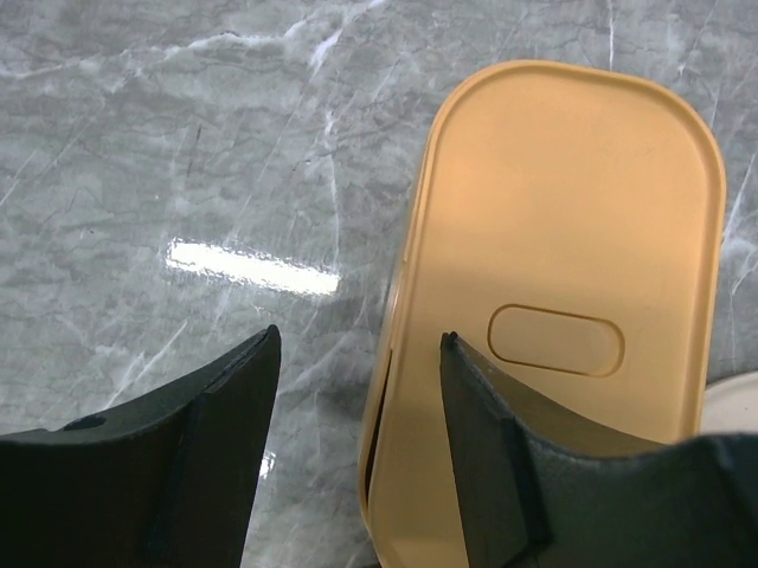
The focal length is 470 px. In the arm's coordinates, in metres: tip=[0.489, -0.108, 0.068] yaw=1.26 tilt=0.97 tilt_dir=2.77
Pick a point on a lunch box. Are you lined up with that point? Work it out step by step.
Lunch box: at (569, 213)
Spot straight below the gripper: (353, 337)
Gap right in the image ≈ 0.071 m
Gap up in the image ≈ 0.045 m
Image right, in the arm's axes = (cos(yaw), sin(yaw)) = (cos(1.26), sin(1.26)) = (0.306, 0.952)
Image up, in the arm's axes = (-sin(yaw), cos(yaw)) = (-0.952, 0.306)
Move = gap right × image right + gap up × image up = 0.071 × (0.306, 0.952) + 0.045 × (-0.952, 0.306) = (-0.021, 0.081) m
New position = tip + move = (0.489, -0.108) + (-0.021, 0.081) = (0.468, -0.027) m
Length of the move = √((-0.021)² + 0.081²) = 0.084 m
Lined up (within 0.02 m)? 0.084 ≥ 0.02, so no
